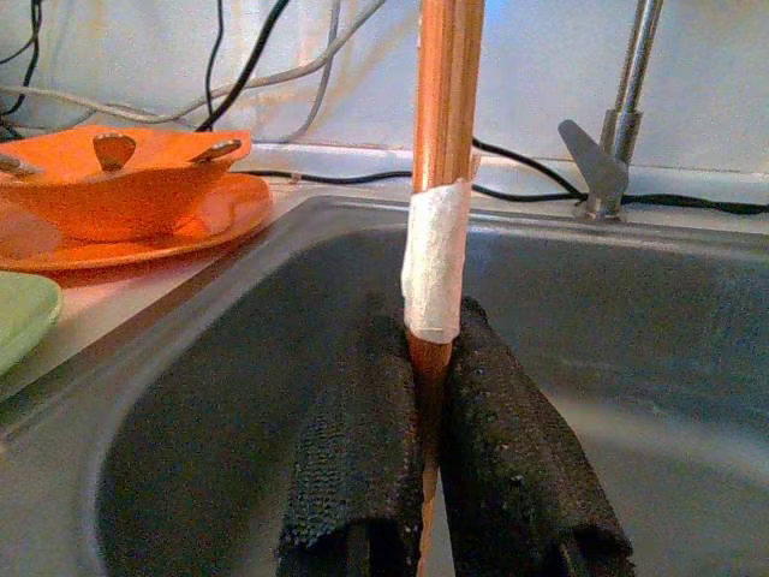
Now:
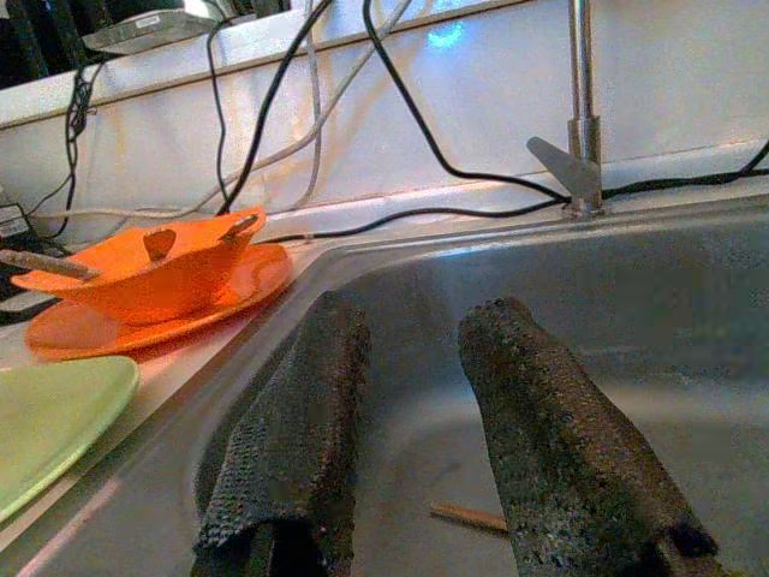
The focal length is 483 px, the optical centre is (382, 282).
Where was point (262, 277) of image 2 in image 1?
[237, 213]
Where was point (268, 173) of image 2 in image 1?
[264, 95]
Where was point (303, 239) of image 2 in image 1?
[289, 178]
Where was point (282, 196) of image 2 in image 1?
[275, 125]
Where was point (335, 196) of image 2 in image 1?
[334, 138]
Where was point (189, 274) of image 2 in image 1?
[150, 194]
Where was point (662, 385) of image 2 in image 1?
[633, 409]
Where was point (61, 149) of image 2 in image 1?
[22, 9]
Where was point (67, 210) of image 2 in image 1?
[24, 86]
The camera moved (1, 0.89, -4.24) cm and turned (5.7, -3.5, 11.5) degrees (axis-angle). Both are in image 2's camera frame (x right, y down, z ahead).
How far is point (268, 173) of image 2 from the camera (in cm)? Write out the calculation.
Match in image 1: (264, 95)
Lens distortion: small
Without the rotation = (264, 95) rotated by (-5.7, 3.5, -11.5) degrees = (269, 173)
Disparity in x = 269 - 268 = 1 px, too small to triangulate
Depth ~ 54.2 cm
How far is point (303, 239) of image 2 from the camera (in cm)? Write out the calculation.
Match in image 1: (289, 178)
Lens distortion: small
Without the rotation = (289, 178) rotated by (-5.7, 3.5, -11.5) degrees = (307, 245)
Disparity in y = 245 - 239 = 6 px, too small to triangulate
Depth ~ 55.2 cm
